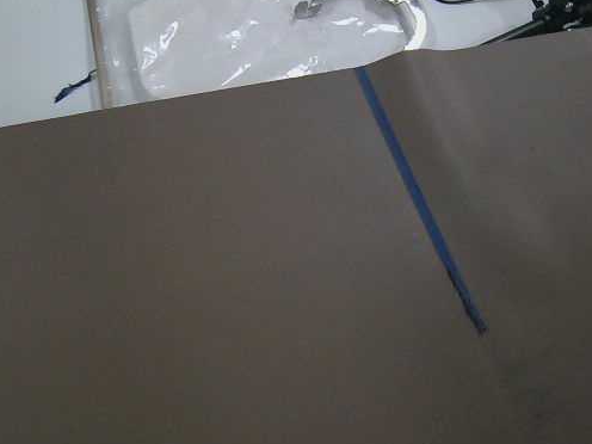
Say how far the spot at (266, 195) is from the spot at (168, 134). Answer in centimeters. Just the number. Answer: 10
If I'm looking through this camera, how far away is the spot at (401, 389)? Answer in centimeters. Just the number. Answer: 39
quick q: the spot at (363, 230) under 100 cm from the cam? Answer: yes
